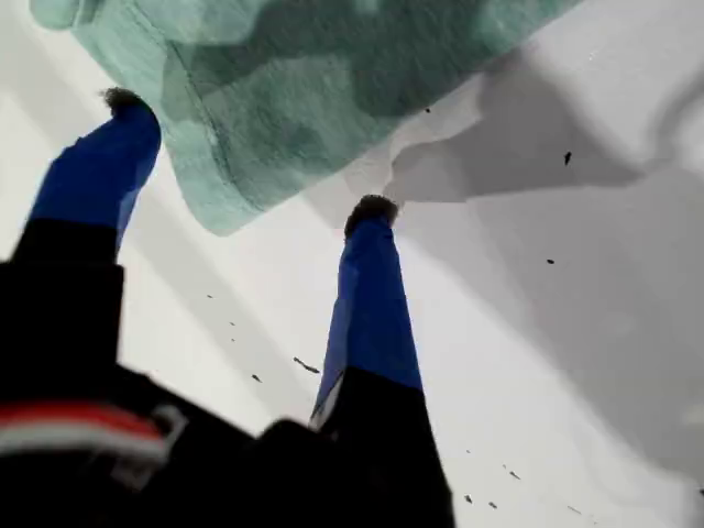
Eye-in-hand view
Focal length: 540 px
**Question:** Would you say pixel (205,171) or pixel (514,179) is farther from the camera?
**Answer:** Pixel (205,171)

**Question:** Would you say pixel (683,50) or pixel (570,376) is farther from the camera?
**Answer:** Pixel (570,376)

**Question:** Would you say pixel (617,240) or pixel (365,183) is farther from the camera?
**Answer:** Pixel (365,183)

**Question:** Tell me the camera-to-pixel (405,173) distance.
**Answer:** About 16.5 cm

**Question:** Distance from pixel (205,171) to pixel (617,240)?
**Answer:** About 14.0 cm

